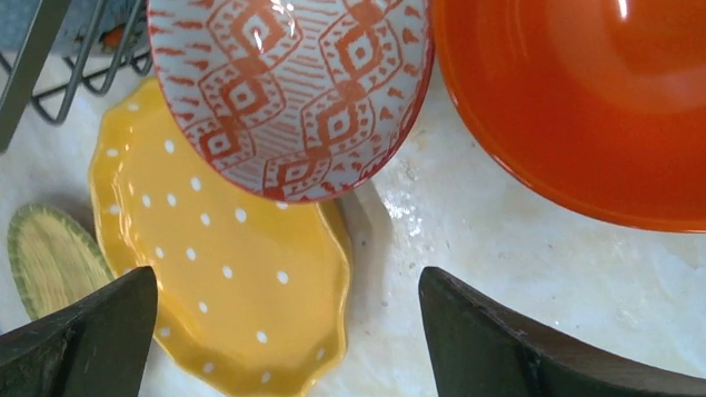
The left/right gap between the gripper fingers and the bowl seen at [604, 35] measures 3.6 in to the right.
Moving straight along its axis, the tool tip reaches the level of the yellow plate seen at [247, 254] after 3.0 in.
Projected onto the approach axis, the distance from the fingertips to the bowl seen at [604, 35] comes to 1.8 in.
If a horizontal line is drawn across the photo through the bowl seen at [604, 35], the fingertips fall below it.
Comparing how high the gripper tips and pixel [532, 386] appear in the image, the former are higher.
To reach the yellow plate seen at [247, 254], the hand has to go left.
